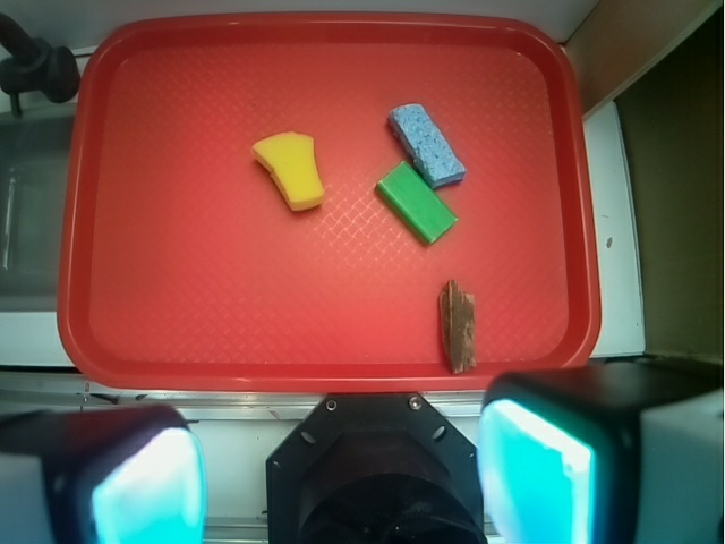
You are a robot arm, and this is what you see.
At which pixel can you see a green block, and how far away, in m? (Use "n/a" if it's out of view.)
(x=416, y=202), 0.278 meters
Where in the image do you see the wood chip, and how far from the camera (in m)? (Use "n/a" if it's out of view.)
(x=458, y=326), 0.269 meters
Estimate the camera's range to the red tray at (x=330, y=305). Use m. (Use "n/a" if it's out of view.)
approx. 0.284 meters
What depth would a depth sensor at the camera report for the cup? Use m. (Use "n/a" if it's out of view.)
n/a
